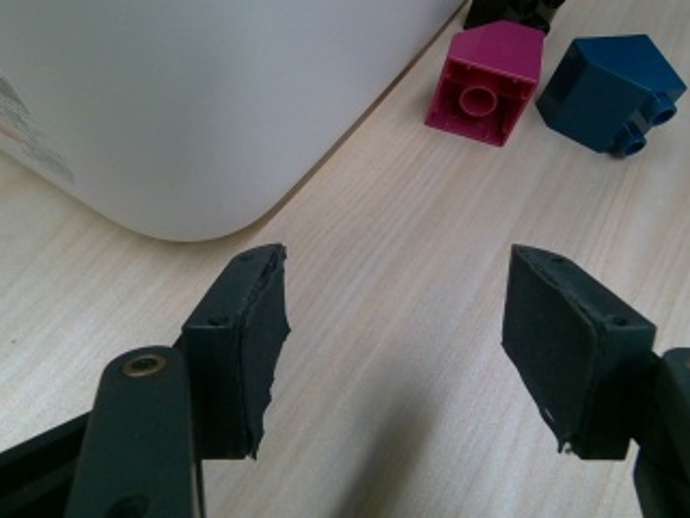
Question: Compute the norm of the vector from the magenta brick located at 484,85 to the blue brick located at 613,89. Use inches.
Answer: From the magenta brick located at 484,85 to the blue brick located at 613,89 it is 1.9 in.

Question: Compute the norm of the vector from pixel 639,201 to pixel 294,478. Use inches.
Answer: From pixel 639,201 to pixel 294,478 it is 6.1 in.

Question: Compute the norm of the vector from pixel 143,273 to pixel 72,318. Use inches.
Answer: From pixel 143,273 to pixel 72,318 it is 0.9 in.

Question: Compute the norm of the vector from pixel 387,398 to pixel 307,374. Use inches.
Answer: From pixel 387,398 to pixel 307,374 it is 0.9 in.

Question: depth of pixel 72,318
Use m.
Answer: From the viewpoint of this photo, pixel 72,318 is 0.133 m away.

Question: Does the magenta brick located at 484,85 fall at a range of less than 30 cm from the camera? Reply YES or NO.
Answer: YES

